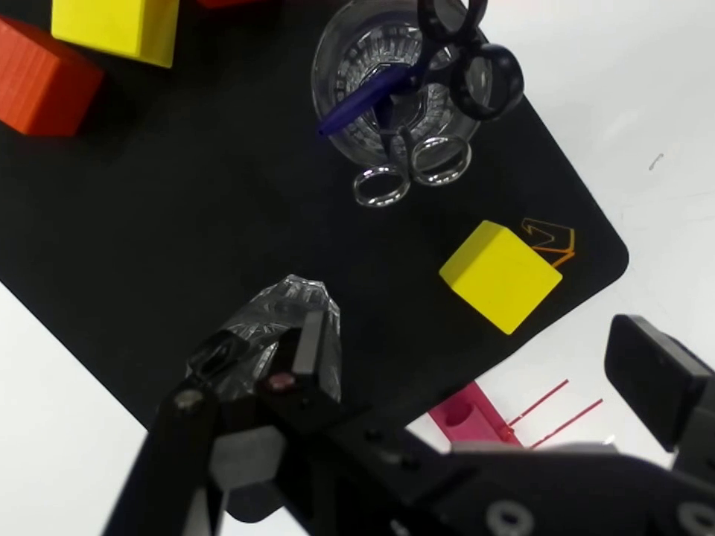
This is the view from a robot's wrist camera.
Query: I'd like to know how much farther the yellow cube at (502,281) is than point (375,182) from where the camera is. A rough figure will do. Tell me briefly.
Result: 9 centimeters.
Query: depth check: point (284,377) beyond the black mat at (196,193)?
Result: No
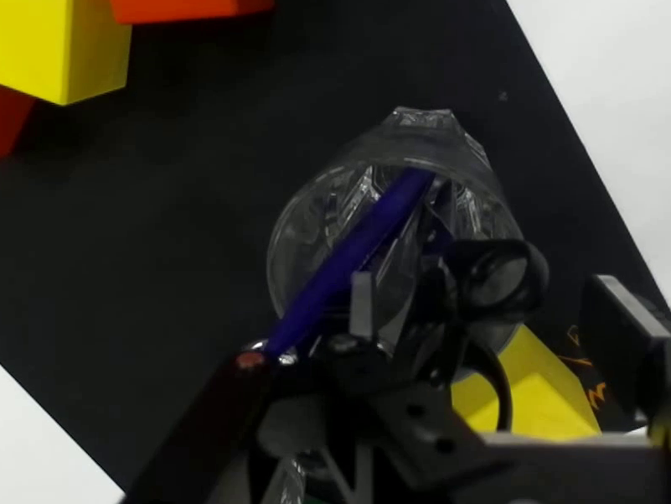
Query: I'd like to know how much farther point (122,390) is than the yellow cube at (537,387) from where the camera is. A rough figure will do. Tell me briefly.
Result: 12 centimeters.
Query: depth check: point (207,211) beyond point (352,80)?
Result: Yes
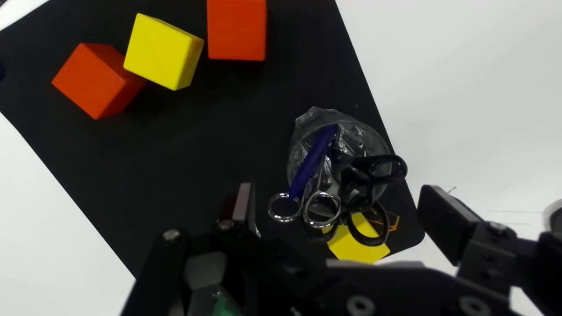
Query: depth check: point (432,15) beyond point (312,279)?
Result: Yes
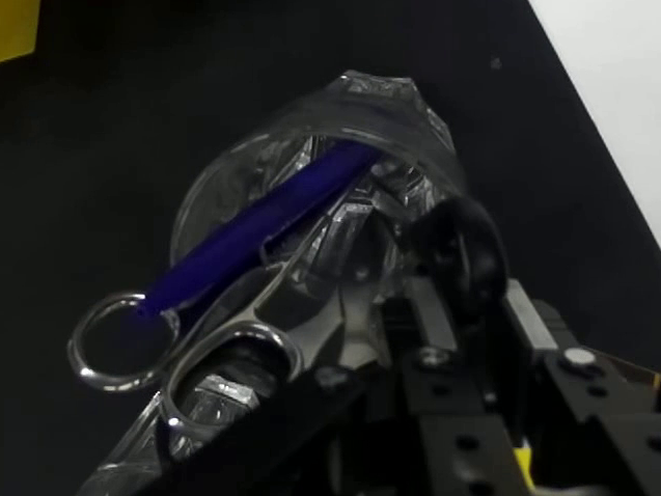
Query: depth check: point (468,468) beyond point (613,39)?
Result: No
